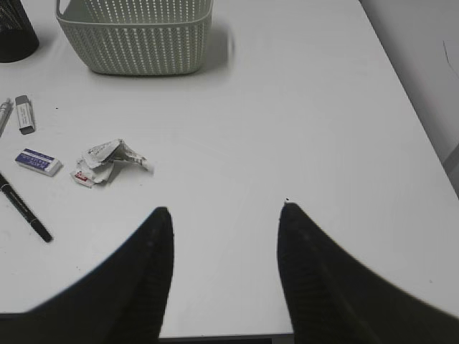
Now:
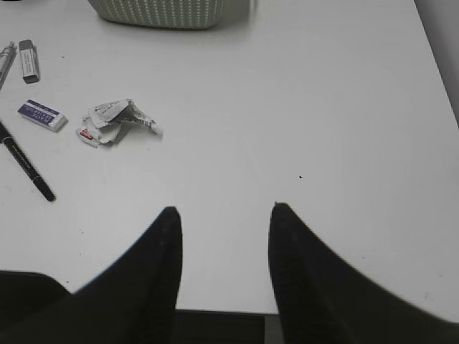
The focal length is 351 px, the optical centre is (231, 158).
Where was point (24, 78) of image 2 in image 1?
[21, 129]
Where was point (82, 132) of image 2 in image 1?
[76, 175]
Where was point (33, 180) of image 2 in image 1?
[30, 222]
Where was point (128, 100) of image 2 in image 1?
[119, 140]
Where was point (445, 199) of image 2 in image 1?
[426, 209]
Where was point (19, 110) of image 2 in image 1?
[16, 159]
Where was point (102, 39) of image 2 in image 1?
[93, 89]
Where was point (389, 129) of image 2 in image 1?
[366, 149]
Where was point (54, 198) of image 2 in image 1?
[51, 238]
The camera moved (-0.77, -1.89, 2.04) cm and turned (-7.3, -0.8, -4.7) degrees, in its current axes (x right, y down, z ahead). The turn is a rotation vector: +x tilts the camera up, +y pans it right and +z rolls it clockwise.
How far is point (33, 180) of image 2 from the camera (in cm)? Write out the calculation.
Match in image 1: (30, 222)
Lens distortion: small
Without the rotation = (30, 222) rotated by (7.3, 0.8, 4.7) degrees = (36, 160)
Disparity in y = 160 - 180 = -20 px
Pixels from centre = 160 - 158 = 2 px
Depth = (focal length * move down - pixels from centre * move ahead) / disparity = (351 * (-1.89) - 2 * 2.04) / (-20) = (-663.39 - 4.08) / (-20) = -667.47 / (-20) = 33.4 cm
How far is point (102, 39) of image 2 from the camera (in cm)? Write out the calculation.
Match in image 1: (93, 89)
Lens distortion: small
Without the rotation = (93, 89) rotated by (7.3, 0.8, 4.7) degrees = (102, 30)
Disparity in y = 30 - 39 = -9 px, too small to triangulate
Depth ~ 45.7 cm
